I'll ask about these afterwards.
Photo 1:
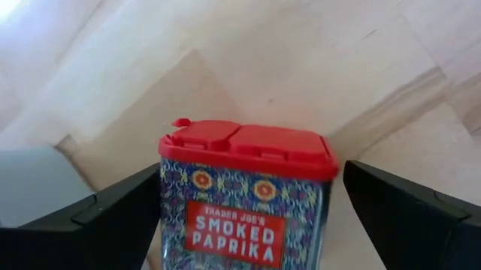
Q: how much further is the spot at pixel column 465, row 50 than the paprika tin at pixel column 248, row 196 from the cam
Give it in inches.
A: The spot at pixel column 465, row 50 is farther from the camera than the paprika tin at pixel column 248, row 196 by 0.9 in.
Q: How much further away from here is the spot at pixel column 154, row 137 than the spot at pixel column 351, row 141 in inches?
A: The camera's distance to the spot at pixel column 154, row 137 is greater than its distance to the spot at pixel column 351, row 141 by 0.8 in.
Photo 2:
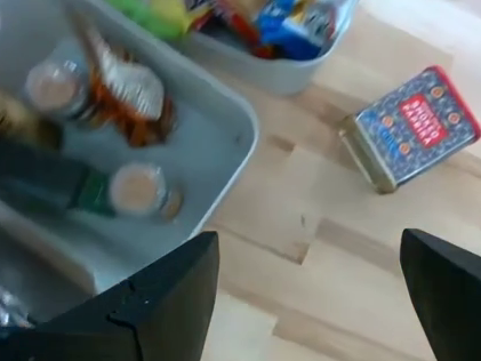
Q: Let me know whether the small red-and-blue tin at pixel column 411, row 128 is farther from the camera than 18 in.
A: Nope.
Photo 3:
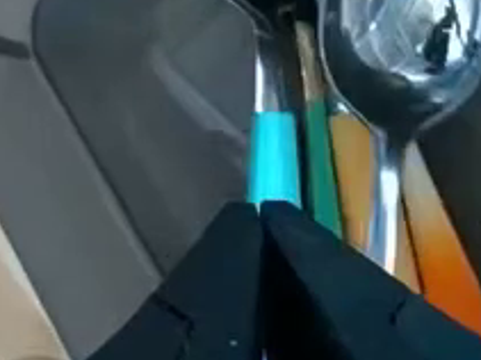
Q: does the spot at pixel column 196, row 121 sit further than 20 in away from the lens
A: Nope.
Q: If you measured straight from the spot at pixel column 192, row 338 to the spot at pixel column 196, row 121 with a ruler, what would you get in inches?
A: The 3D distance between the spot at pixel column 192, row 338 and the spot at pixel column 196, row 121 comes to 6.1 in.
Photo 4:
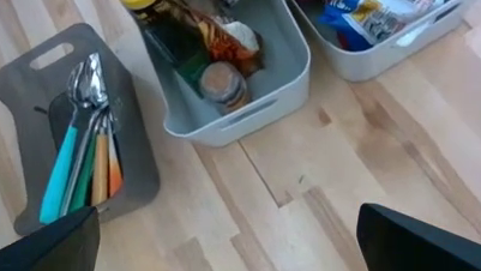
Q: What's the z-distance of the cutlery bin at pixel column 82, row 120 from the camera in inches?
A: The cutlery bin at pixel column 82, row 120 sits 17.1 in from the camera.
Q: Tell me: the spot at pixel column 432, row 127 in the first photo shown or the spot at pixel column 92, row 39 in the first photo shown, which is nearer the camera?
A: Comparing how far the spot at pixel column 432, row 127 in the first photo shown and the spot at pixel column 92, row 39 in the first photo shown are from the camera, the nearer is the spot at pixel column 432, row 127 in the first photo shown.
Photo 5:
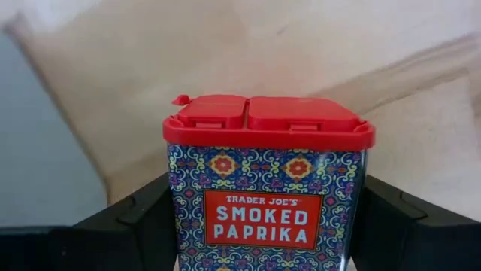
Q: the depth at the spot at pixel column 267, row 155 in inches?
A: The camera sees the spot at pixel column 267, row 155 at a depth of 2.7 in.
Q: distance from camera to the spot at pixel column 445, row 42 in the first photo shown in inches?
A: In camera coordinates, the spot at pixel column 445, row 42 in the first photo shown has a depth of 4.3 in.
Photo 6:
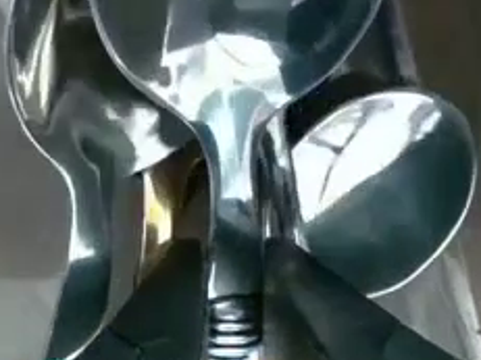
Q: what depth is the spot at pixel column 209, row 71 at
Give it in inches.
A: The depth of the spot at pixel column 209, row 71 is 3.7 in.
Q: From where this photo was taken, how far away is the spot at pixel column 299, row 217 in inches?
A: Seen from the camera, the spot at pixel column 299, row 217 lies at a depth of 4.1 in.
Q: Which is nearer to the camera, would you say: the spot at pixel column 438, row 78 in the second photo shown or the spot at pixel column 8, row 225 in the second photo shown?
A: Comparing the spot at pixel column 438, row 78 in the second photo shown with the spot at pixel column 8, row 225 in the second photo shown, the nearer to the camera is the spot at pixel column 438, row 78 in the second photo shown.
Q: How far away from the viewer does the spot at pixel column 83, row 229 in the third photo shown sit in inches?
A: The camera is separated from the spot at pixel column 83, row 229 in the third photo shown by 9.0 in.
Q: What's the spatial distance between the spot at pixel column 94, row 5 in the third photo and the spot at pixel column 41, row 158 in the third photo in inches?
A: Straight-line distance, the spot at pixel column 94, row 5 in the third photo to the spot at pixel column 41, row 158 in the third photo: 2.0 in.
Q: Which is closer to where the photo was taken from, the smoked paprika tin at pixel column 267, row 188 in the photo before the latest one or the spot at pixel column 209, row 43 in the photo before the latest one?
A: The smoked paprika tin at pixel column 267, row 188 in the photo before the latest one and the spot at pixel column 209, row 43 in the photo before the latest one differ in depth, and the closer of them is the smoked paprika tin at pixel column 267, row 188 in the photo before the latest one.
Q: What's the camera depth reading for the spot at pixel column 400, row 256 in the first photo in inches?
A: Seen from the camera, the spot at pixel column 400, row 256 in the first photo lies at a depth of 3.0 in.
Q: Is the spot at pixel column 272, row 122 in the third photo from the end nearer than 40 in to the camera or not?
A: Yep.
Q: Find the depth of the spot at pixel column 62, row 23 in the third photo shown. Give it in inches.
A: From where the picture was taken, the spot at pixel column 62, row 23 in the third photo shown is about 9.0 in away.
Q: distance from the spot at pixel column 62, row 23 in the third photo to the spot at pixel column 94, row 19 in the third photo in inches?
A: The real-world distance between the spot at pixel column 62, row 23 in the third photo and the spot at pixel column 94, row 19 in the third photo is approximately 0.4 in.
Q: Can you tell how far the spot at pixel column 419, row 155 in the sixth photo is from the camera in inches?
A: From the lens, the spot at pixel column 419, row 155 in the sixth photo is about 4.3 in away.
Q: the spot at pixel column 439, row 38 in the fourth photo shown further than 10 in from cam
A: Yep.
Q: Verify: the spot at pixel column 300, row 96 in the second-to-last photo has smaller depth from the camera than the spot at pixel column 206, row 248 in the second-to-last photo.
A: Nope.
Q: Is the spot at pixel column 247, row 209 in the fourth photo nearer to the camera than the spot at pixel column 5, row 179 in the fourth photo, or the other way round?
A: Depth-wise, of the spot at pixel column 5, row 179 in the fourth photo and the spot at pixel column 247, row 209 in the fourth photo, the nearer is the spot at pixel column 247, row 209 in the fourth photo.
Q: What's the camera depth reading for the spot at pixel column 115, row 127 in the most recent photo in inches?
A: The spot at pixel column 115, row 127 in the most recent photo sits 3.8 in from the camera.
